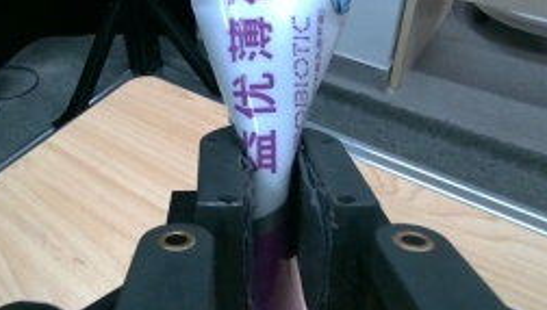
[request] How far away from the viewer does the white tube at (270, 16) sit? Measure in centimetres. Tell me briefly. Answer "can't see it" if you can't see it.
[reply] Roughly 7.9 cm from the viewpoint.
[request] how about the spot at pixel (439, 118), is it farther than 210 cm from the camera
(yes/no)
[reply] No
[request] Work out how far the spot at pixel (148, 128) is from the camera's viewpoint. Measure in centimetres. Tell me briefly.
[reply] About 44.4 cm from the camera.
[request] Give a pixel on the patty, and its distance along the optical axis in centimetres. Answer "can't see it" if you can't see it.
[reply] can't see it
